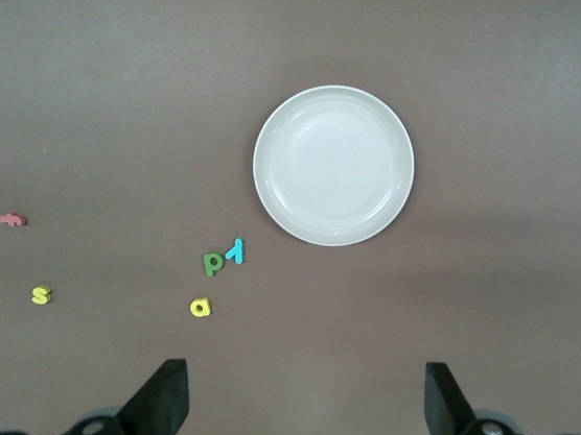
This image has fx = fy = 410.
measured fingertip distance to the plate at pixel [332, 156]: 380 mm
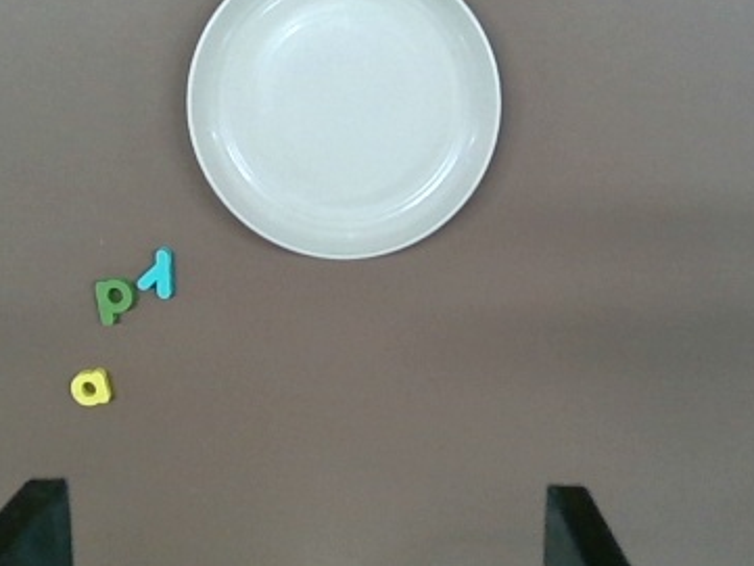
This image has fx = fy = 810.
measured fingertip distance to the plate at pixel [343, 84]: 391 mm
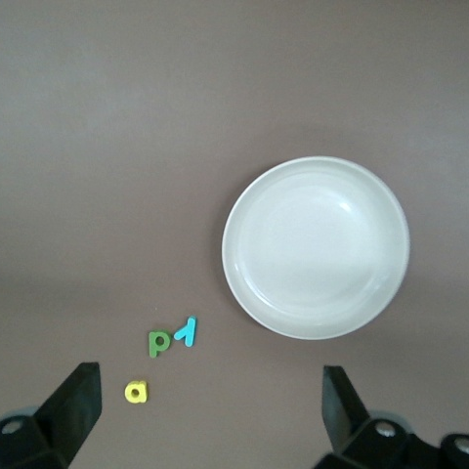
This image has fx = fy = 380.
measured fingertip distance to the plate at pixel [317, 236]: 282 mm
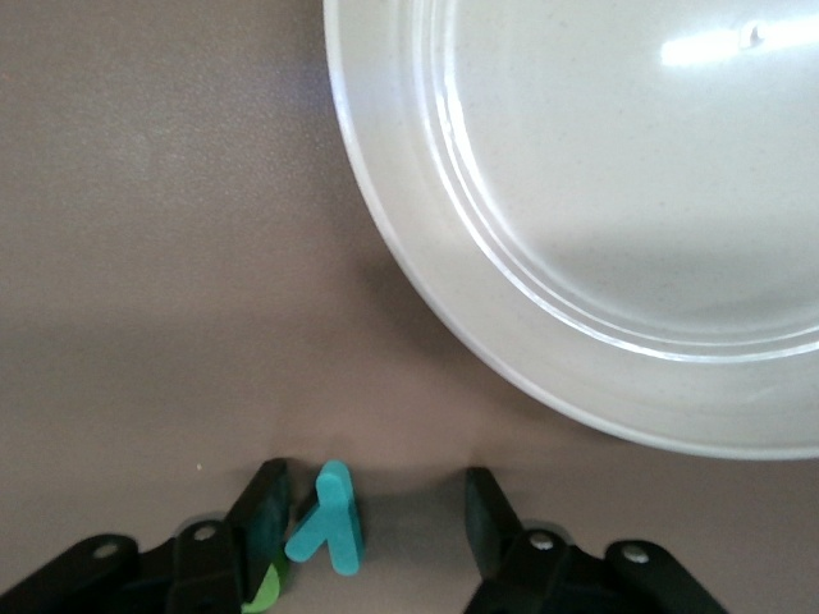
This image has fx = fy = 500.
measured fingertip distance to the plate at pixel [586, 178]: 115 mm
